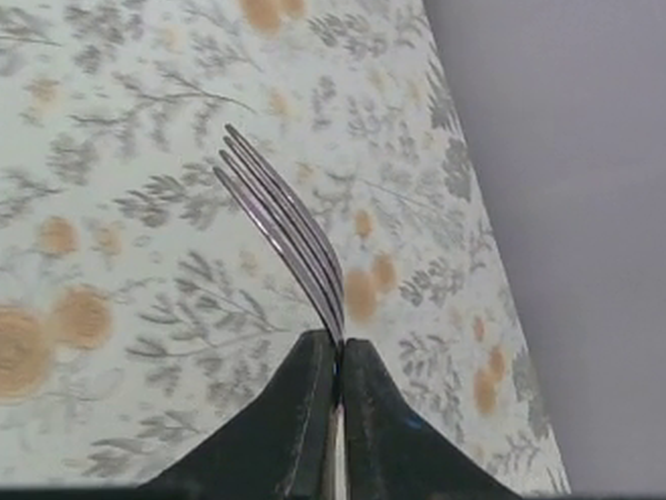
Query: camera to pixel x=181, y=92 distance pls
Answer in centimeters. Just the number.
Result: 44
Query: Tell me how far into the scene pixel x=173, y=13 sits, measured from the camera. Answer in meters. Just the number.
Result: 0.45
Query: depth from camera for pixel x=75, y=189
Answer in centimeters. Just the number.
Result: 37
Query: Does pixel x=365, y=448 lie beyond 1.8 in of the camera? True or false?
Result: true
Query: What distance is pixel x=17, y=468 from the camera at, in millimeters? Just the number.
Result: 318
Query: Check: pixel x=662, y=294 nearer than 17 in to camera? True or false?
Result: false
